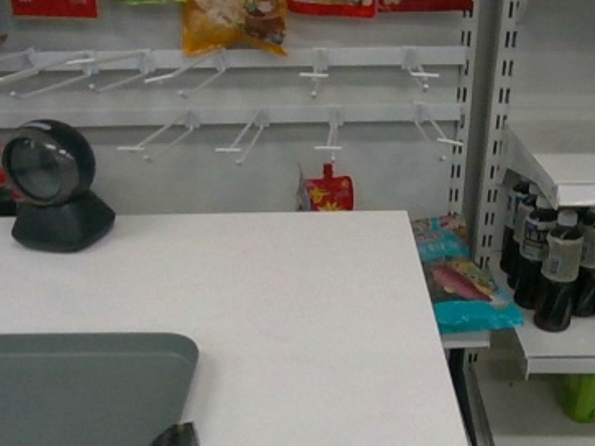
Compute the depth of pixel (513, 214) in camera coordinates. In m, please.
1.19 metres
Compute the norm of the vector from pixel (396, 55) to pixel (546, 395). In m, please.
0.73 metres
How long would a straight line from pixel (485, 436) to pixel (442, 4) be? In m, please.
0.78 metres
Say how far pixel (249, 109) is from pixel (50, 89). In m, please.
0.34 metres
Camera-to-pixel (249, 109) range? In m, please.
1.20 metres
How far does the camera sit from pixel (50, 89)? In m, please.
1.20 metres
